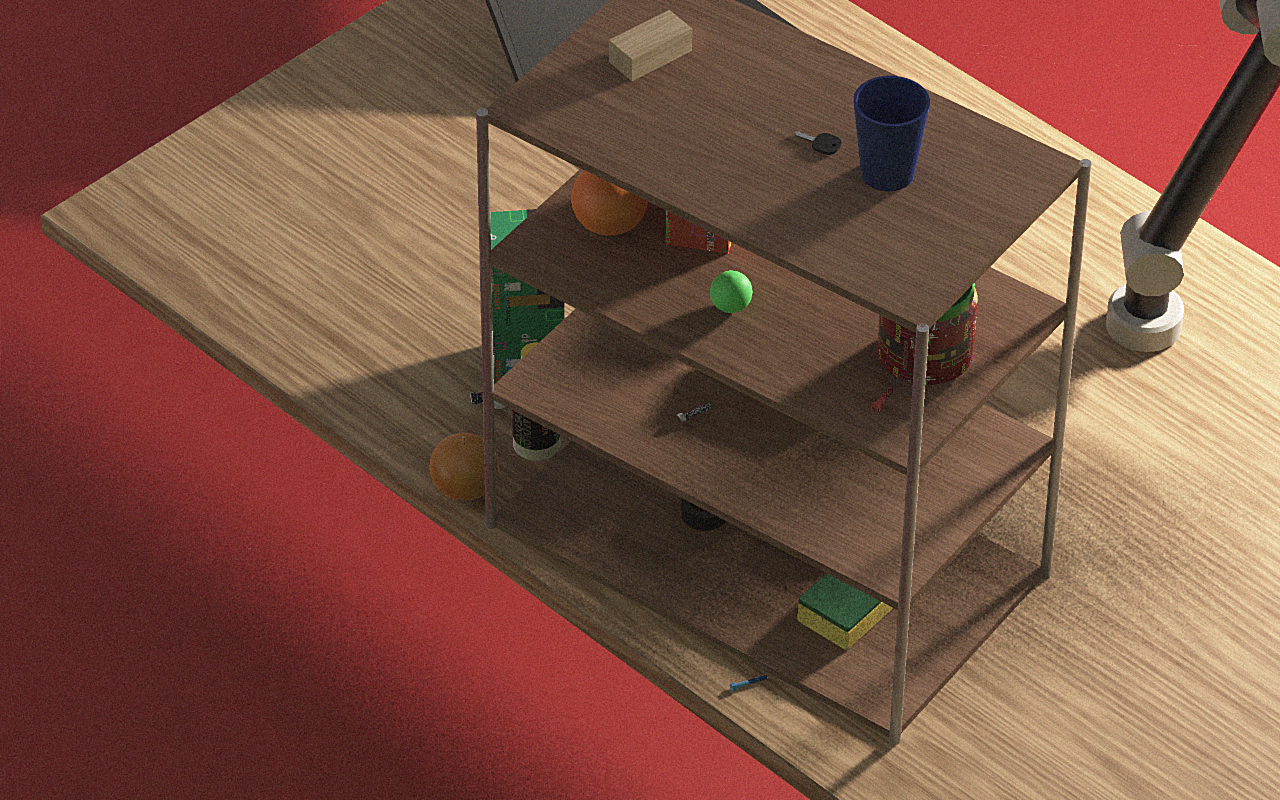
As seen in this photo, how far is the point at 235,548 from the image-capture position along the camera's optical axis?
5687mm

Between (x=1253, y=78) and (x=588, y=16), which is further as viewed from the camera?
(x=588, y=16)

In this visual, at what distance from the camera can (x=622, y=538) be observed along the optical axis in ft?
15.546

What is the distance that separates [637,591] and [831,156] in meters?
0.572

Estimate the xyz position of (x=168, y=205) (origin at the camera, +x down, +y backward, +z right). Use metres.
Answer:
(-0.210, -5.102, -0.510)

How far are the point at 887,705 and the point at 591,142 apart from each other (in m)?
0.649

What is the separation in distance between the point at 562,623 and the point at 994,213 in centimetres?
145.2

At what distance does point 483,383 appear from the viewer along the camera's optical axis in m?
4.619

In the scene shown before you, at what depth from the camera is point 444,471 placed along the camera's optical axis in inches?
186.95

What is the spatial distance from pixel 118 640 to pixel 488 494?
99.0 cm

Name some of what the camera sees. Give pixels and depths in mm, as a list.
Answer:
- ball [731, 291]: 4420 mm
- key [822, 142]: 4344 mm

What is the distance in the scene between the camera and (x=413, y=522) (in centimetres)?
572.0

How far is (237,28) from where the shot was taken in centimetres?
637.7

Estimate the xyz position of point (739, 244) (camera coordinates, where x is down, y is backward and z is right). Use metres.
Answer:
(-0.141, -4.261, 0.090)

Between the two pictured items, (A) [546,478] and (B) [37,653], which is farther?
(B) [37,653]

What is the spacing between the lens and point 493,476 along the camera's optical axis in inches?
185.39

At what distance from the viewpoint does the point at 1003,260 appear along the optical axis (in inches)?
198.77

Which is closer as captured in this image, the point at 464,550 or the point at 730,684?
the point at 730,684
